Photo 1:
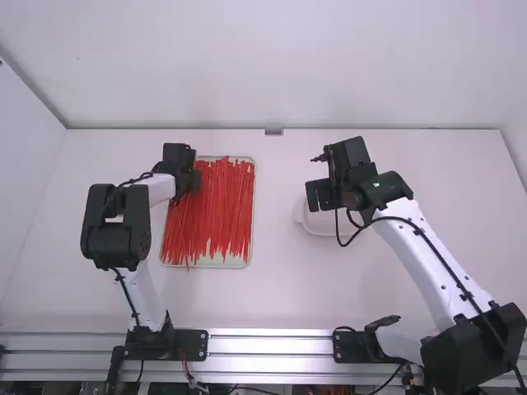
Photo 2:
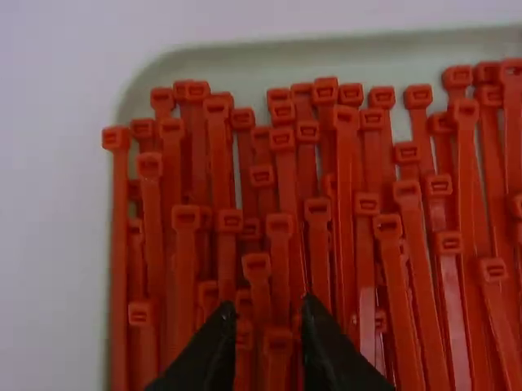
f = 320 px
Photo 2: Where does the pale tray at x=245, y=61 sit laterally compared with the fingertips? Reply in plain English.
1.0 centimeters left, roughly.
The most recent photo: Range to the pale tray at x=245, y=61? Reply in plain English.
Approximately 12.9 centimeters.
